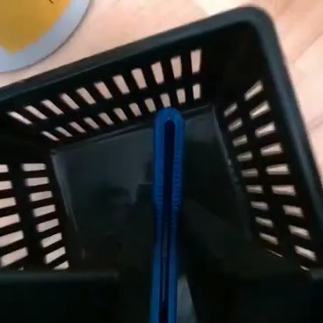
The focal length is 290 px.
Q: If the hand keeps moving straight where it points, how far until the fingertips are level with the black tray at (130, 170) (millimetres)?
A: Still 33 millimetres.
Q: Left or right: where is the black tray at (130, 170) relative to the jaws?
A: The answer is left.
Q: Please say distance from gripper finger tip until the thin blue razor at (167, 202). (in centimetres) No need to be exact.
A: Estimated at 1 centimetre.
